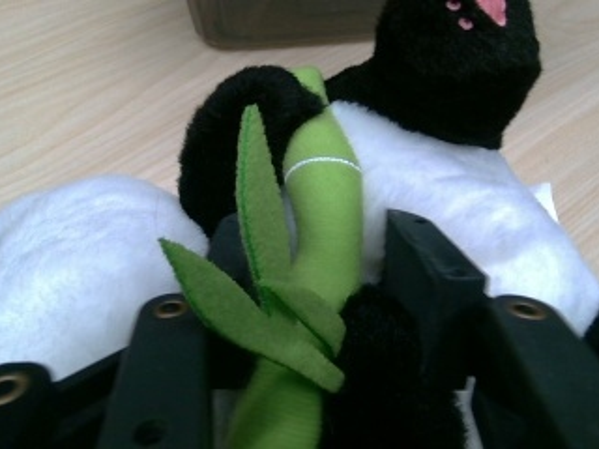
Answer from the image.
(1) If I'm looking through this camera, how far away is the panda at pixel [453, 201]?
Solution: About 10.9 cm.
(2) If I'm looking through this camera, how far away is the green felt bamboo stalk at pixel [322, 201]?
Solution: About 9.9 cm.
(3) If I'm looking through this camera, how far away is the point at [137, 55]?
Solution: About 27.1 cm.
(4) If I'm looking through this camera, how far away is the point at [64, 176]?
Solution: About 22.1 cm.
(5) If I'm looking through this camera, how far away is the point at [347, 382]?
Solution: About 8.3 cm.
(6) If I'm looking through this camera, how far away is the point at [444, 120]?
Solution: About 14.6 cm.
